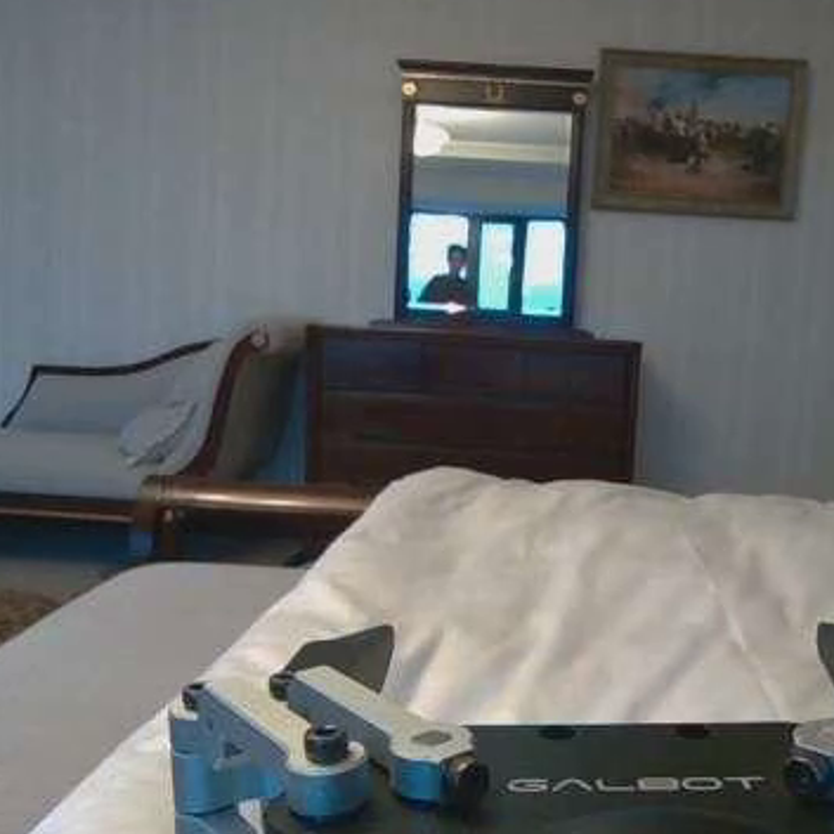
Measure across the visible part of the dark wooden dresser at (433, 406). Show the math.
True size ≈ 113.2 cm
Edges: (308, 406), (636, 406)
Size in pixels = 636 - 308 = 328 px
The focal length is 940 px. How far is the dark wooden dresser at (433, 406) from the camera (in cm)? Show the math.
Depth = focal length × true size / size in pixels = 940 × 113.2 / 328 = 324.4 cm
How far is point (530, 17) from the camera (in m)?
3.559
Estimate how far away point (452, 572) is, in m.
1.115
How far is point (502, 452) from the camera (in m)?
3.242
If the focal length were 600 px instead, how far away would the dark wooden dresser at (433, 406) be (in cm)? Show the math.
Depth = focal length × true size / size in pixels = 600 × 113.2 / 328 = 207.1 cm
